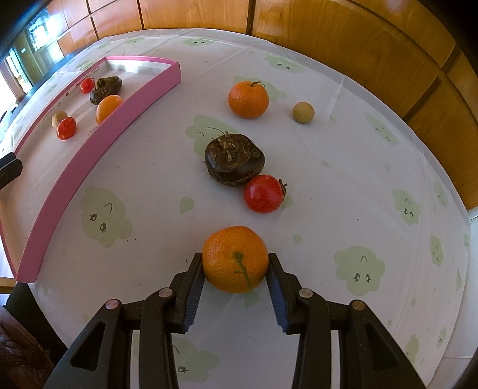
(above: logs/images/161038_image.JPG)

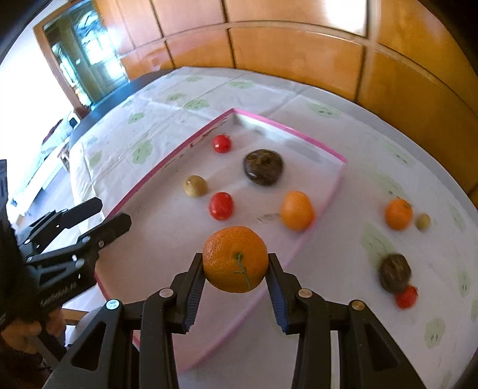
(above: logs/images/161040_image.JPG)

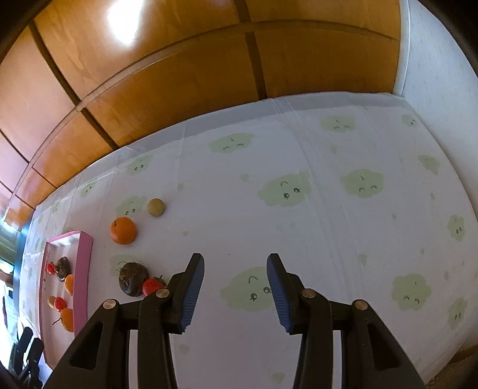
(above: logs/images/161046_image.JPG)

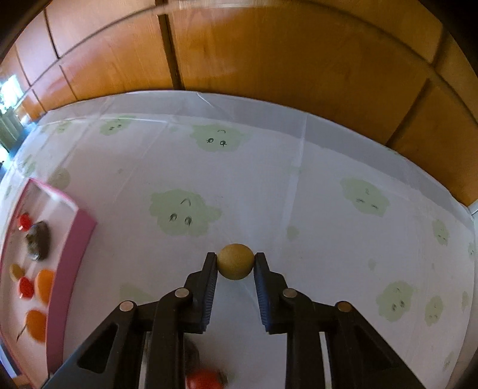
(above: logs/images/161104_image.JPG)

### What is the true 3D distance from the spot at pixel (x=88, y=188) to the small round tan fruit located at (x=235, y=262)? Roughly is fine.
20 cm

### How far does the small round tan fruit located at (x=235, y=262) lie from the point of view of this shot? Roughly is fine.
11 cm

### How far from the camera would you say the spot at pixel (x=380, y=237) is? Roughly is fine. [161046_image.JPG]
16 cm

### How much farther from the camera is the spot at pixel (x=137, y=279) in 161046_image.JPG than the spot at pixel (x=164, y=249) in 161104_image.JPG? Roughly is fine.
4 cm

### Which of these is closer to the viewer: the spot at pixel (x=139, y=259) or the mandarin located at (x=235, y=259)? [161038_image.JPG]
The mandarin located at (x=235, y=259)

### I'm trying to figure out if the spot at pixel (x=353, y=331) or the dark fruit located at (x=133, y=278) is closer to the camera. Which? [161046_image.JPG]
The spot at pixel (x=353, y=331)

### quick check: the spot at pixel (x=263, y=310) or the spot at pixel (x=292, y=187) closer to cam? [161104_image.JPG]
The spot at pixel (x=263, y=310)

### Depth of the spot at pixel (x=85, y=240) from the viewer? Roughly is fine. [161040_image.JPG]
10 cm

